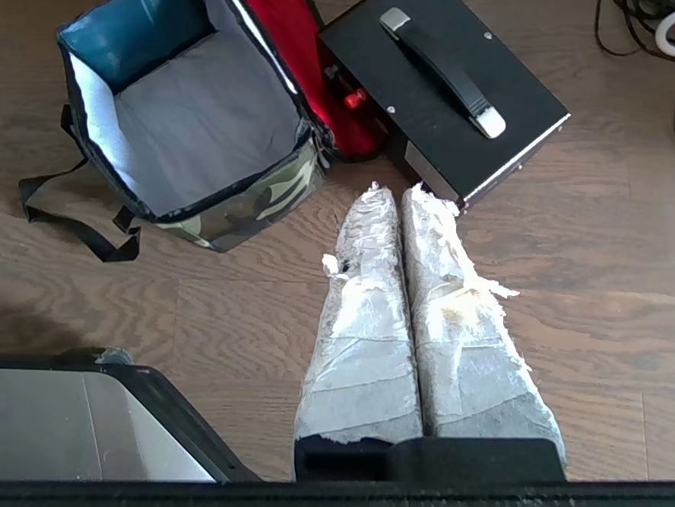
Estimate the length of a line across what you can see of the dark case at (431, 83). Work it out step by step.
Physical size ≈ 27.5 cm
Opposite edges: (356, 4), (513, 170)
Size in pixels = √((513 − 356)² + (170 − 4)²) = 228 px
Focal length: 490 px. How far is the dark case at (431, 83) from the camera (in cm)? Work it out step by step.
Depth = focal length × physical size ÷ size in pixels = 490 × 27.5 ÷ 228 = 59.1 cm
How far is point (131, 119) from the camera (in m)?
0.720
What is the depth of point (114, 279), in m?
0.677
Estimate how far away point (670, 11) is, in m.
0.725
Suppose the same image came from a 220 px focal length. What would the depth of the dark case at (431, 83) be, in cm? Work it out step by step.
Depth = focal length × physical size ÷ size in pixels = 220 × 27.5 ÷ 228 = 26.5 cm
